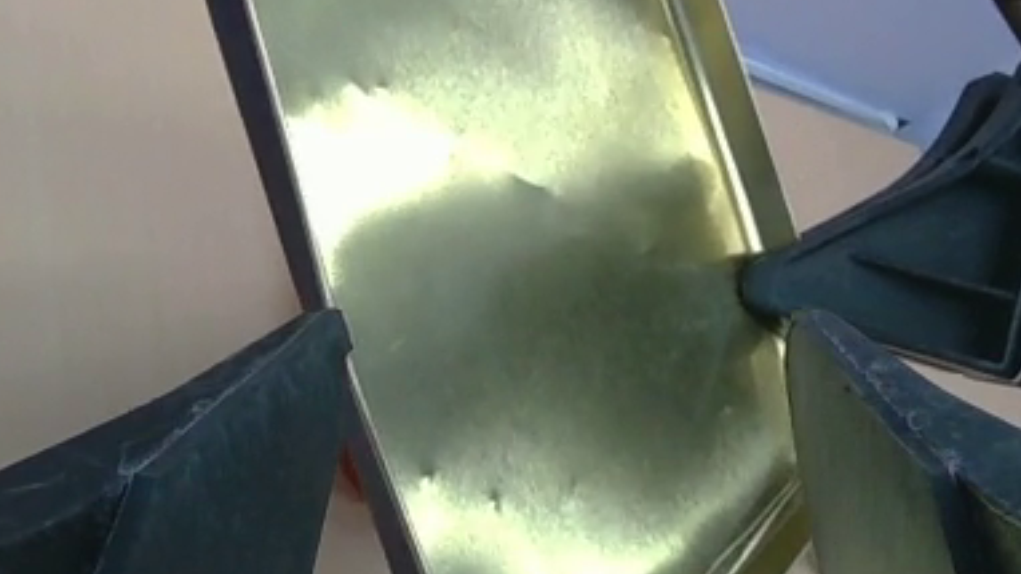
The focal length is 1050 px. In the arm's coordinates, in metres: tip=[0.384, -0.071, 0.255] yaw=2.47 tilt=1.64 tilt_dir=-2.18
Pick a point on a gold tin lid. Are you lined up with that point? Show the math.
Gold tin lid: pixel (501, 116)
Going straight down, the gripper lands at: (383, 472)
Gap right in the image ≈ 0.011 m
Gap up in the image ≈ 0.094 m
Image right, in the arm's axes = (cos(yaw), sin(yaw)) = (cos(2.47), sin(2.47)) = (-0.783, 0.622)
Image up, in the arm's axes = (-sin(yaw), cos(yaw)) = (-0.622, -0.783)
Move = gap right × image right + gap up × image up = 0.011 × (-0.783, 0.622) + 0.094 × (-0.622, -0.783) = (-0.067, -0.067) m
Goal = tip + move = (0.384, -0.071) + (-0.067, -0.067) = (0.317, -0.138) m
Length of the move = √((-0.067)² + (-0.067)²) = 0.095 m
Lined up (within 0.02 m)? 0.095 ≥ 0.02, so no
